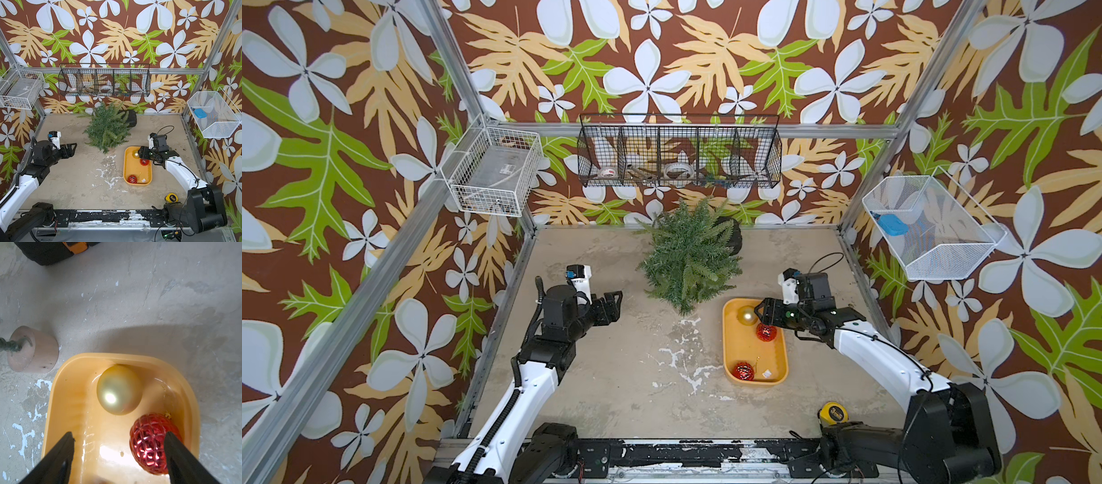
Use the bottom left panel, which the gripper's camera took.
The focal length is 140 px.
How should I move, left or right, to get my gripper in line with the yellow tray located at 67,409?
(A) left
(B) right
(A)
If we only count the gripper's forward direction, how far is the yellow tray located at 67,409 from the fingertips?
(A) 0.8 inches
(B) 1.5 inches
(C) 5.5 inches
(D) 2.9 inches
(D)
